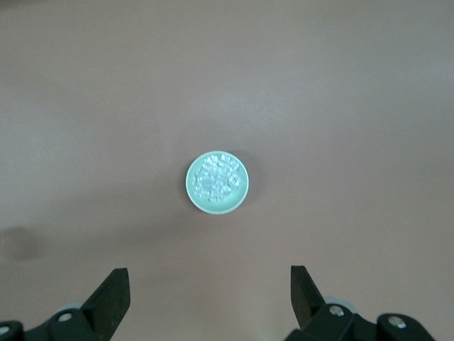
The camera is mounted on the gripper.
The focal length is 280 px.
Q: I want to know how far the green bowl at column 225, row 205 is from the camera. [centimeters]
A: 60.4
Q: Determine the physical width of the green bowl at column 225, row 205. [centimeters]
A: 13.5
